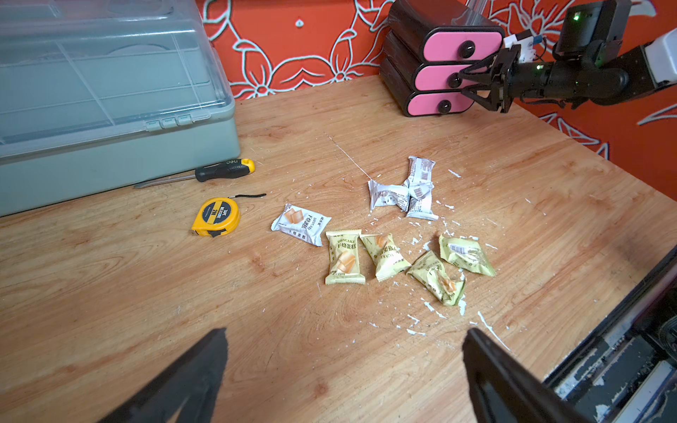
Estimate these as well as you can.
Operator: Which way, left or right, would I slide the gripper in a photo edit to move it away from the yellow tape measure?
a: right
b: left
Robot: a
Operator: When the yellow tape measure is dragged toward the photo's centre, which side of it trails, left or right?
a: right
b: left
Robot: b
